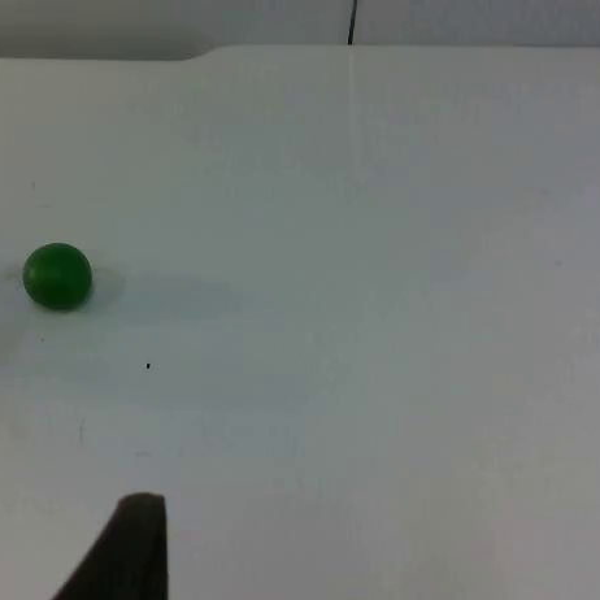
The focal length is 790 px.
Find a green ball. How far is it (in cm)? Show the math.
Position in the image: (55, 272)
Edge pixels: (22, 276), (91, 276)
Size in pixels = 91 - 22 = 69 px
Real size ≈ 4.3 cm
Distance from the camera = focal length * real size / size in pixels = 790 * 4.3 / 69 = 49.2 cm
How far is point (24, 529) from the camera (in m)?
0.42
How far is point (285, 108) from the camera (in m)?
0.67
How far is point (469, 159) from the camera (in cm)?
61.6
